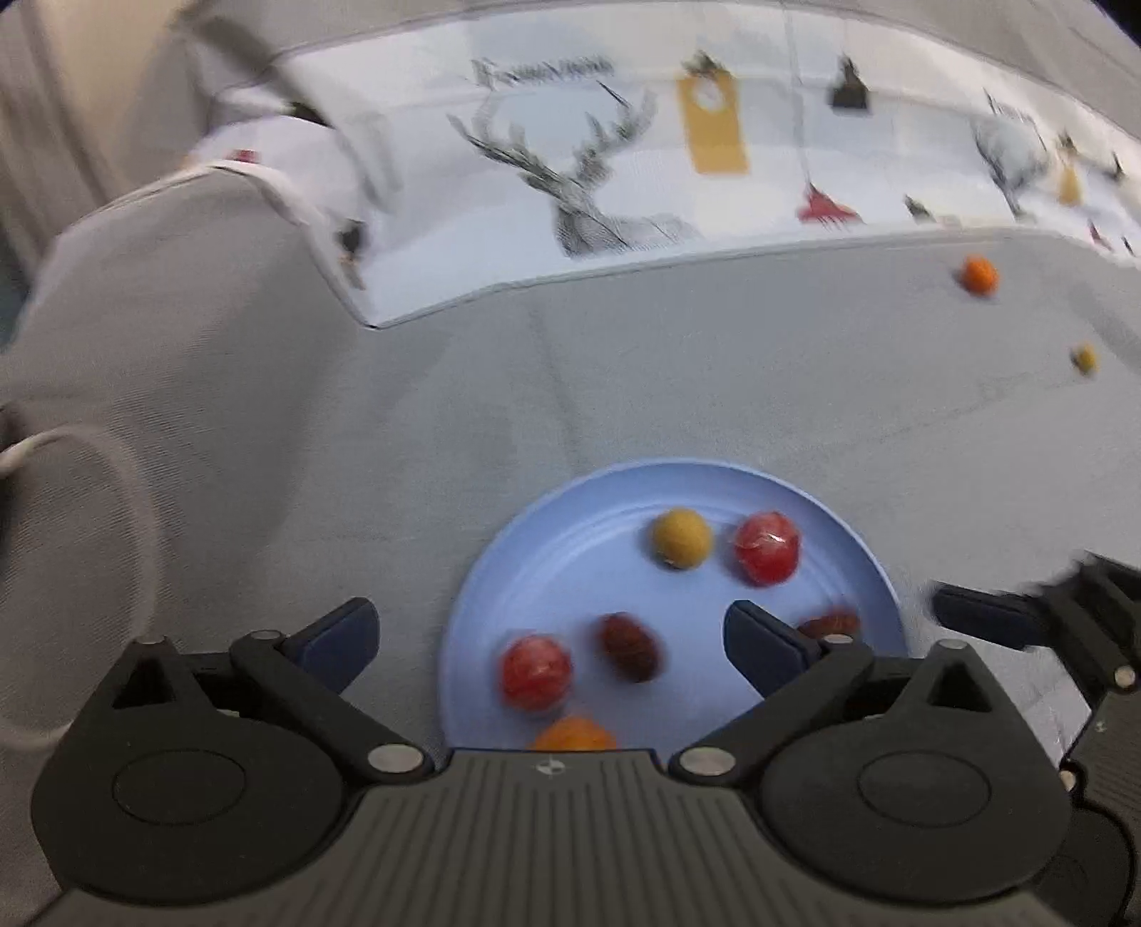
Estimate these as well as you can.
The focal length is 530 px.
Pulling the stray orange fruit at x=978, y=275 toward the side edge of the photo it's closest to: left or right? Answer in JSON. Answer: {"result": "right"}
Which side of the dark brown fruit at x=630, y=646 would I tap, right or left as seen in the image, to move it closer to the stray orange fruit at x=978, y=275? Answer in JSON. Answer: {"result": "left"}
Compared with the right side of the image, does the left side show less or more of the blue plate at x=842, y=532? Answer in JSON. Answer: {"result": "less"}
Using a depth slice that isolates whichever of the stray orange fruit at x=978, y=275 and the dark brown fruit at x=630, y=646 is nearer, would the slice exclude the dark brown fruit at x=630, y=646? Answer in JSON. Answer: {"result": "no"}
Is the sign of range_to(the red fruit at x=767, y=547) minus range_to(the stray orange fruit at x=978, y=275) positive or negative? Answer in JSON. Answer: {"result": "negative"}
